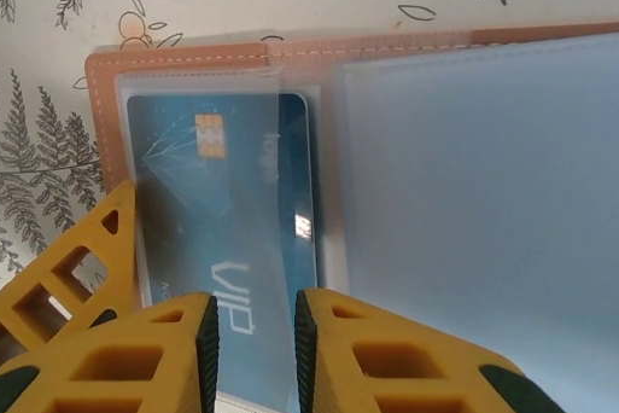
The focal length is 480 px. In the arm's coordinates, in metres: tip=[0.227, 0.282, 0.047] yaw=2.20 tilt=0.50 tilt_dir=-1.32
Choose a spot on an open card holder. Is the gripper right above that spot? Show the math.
Open card holder: at (180, 58)
Going straight down, the gripper lands at: (305, 255)
Gap right in the image: about -0.038 m
Gap up in the image: about 0.045 m
Image right, in the arm's axes = (cos(yaw), sin(yaw)) = (cos(2.20), sin(2.20)) = (-0.589, 0.808)
Image up, in the arm's axes = (-sin(yaw), cos(yaw)) = (-0.808, -0.589)
Move = gap right * image right + gap up * image up = -0.038 * (-0.589, 0.808) + 0.045 * (-0.808, -0.589) = (-0.014, -0.057) m
Target = tip + move = (0.227, 0.282) + (-0.014, -0.057) = (0.213, 0.225) m
Length of the move = sqrt((-0.014)^2 + (-0.057)^2) = 0.059 m
Lined up (within 0.02 m)? 0.059 >= 0.02, so no
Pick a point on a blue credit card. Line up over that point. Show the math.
Blue credit card: at (229, 202)
Going straight down, the gripper lands at: (305, 255)
Gap right in the image: about -0.020 m
Gap up in the image: about 0.010 m
Image right, in the arm's axes = (cos(yaw), sin(yaw)) = (cos(2.20), sin(2.20)) = (-0.589, 0.808)
Image up, in the arm's axes = (-sin(yaw), cos(yaw)) = (-0.808, -0.589)
Move = gap right * image right + gap up * image up = -0.020 * (-0.589, 0.808) + 0.010 * (-0.808, -0.589) = (0.004, -0.022) m
Target = tip + move = (0.227, 0.282) + (0.004, -0.022) = (0.231, 0.260) m
Length of the move = sqrt(0.004^2 + (-0.022)^2) = 0.022 m
Already lined up (within 0.02 m)? 0.022 >= 0.02, so no
